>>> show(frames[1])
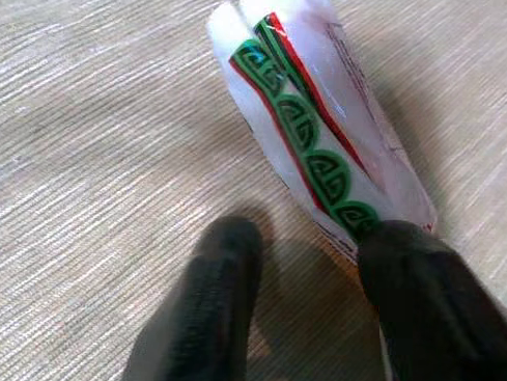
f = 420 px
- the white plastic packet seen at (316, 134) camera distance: 10.3 cm
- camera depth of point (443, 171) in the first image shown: 12.6 cm
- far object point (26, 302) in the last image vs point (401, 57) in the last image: point (401, 57) in the last image
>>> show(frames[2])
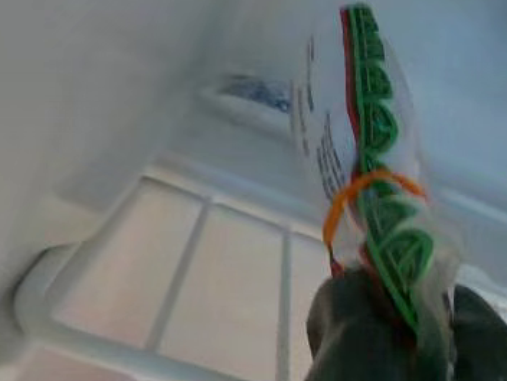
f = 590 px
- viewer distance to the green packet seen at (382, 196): 8.4 cm
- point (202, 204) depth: 22.0 cm
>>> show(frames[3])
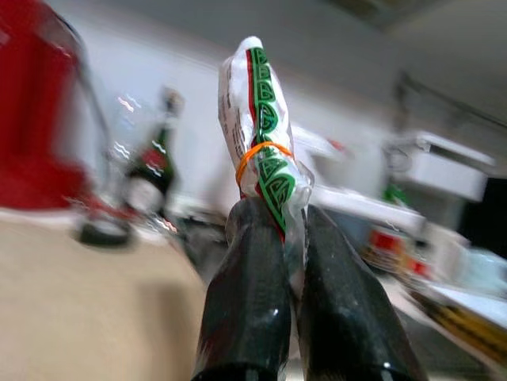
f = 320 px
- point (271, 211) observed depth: 7.9 cm
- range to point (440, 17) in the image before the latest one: 30.5 cm
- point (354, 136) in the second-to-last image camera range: 10.0 cm
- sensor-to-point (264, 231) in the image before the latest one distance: 21.1 cm
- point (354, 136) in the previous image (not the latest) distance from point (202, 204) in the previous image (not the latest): 12.6 cm
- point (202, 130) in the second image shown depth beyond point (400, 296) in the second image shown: 19.2 cm
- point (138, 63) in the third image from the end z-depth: 11.4 cm
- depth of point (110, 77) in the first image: 11.1 cm
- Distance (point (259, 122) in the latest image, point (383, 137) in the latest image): 83.0 cm
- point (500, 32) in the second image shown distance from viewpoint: 30.4 cm
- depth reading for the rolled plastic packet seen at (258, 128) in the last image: 11.1 cm
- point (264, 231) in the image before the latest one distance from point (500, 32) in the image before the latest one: 18.8 cm
